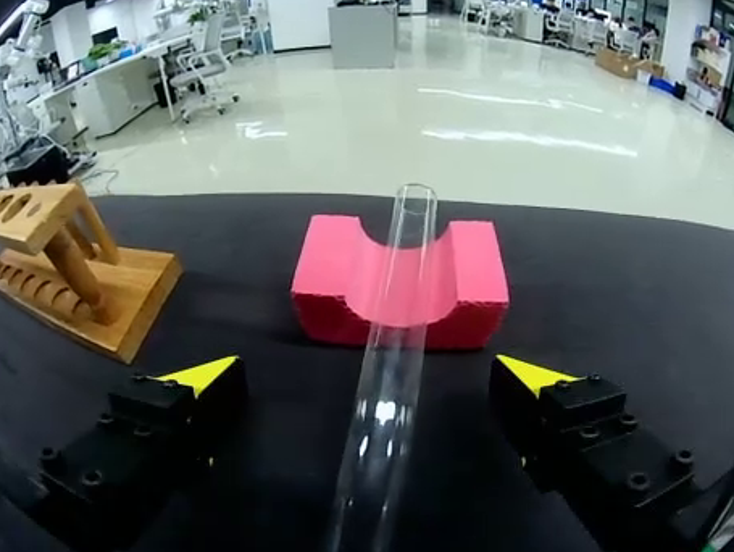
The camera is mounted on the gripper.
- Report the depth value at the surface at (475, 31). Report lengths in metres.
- ~4.49 m
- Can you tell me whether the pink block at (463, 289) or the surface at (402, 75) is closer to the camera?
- the pink block at (463, 289)
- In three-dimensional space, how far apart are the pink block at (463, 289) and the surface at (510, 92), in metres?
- ~3.29 m
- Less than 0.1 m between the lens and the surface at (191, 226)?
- no
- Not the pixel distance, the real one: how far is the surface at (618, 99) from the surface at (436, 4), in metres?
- ~3.81 m
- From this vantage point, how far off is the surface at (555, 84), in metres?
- ~2.86 m
